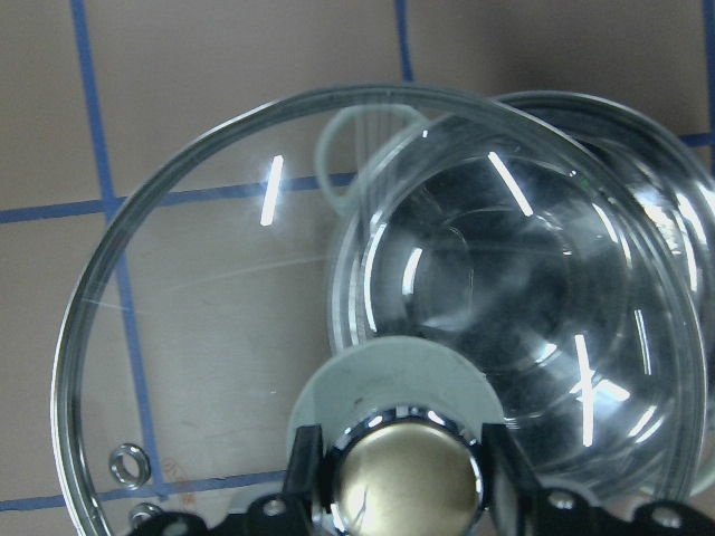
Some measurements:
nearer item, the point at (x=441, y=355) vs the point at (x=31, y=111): point at (x=441, y=355)
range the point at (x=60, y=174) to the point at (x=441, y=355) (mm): 368
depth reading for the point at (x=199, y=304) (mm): 416
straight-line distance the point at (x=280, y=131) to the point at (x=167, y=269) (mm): 142
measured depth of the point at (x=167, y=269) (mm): 412
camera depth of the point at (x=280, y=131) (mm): 401
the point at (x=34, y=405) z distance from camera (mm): 421
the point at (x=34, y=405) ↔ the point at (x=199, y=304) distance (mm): 161
